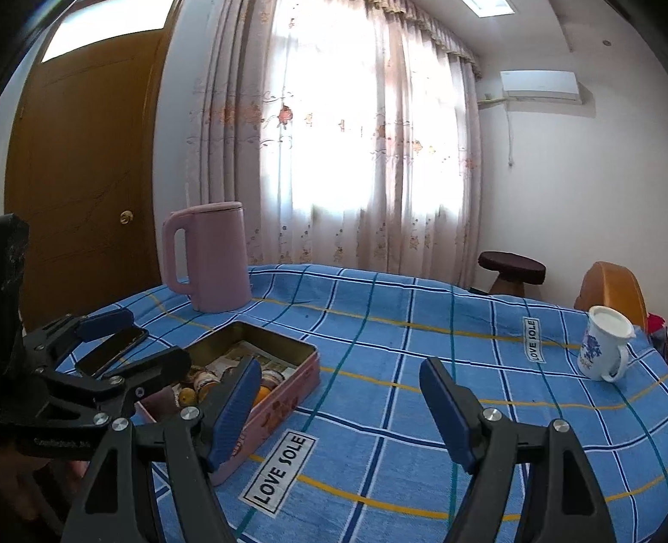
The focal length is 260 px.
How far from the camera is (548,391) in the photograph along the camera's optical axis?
9.39 inches

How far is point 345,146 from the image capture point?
130.2 centimetres

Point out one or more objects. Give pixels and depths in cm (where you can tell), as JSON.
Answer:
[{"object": "box", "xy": [294, 381], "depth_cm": 25.4}, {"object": "white mug", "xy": [604, 349]}]

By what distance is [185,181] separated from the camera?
0.883 meters

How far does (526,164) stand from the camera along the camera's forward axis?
1798 millimetres

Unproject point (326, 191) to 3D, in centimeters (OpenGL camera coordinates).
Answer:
(-4.2, 42.0, -132.9)

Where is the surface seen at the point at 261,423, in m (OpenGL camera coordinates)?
(-0.069, -0.140, -0.208)

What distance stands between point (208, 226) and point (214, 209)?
0.112ft

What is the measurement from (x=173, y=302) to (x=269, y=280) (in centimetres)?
23.0

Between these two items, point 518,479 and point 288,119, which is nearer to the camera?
point 518,479

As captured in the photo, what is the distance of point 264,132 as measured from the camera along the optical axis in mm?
1058

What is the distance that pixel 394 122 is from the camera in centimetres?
140.9

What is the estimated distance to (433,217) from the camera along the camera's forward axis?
1.866 metres

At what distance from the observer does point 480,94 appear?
6.274ft

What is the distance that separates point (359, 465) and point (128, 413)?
0.196 m

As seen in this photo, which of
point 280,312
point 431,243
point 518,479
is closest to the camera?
point 518,479

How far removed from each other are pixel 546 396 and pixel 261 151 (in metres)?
1.249

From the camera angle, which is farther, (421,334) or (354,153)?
(354,153)
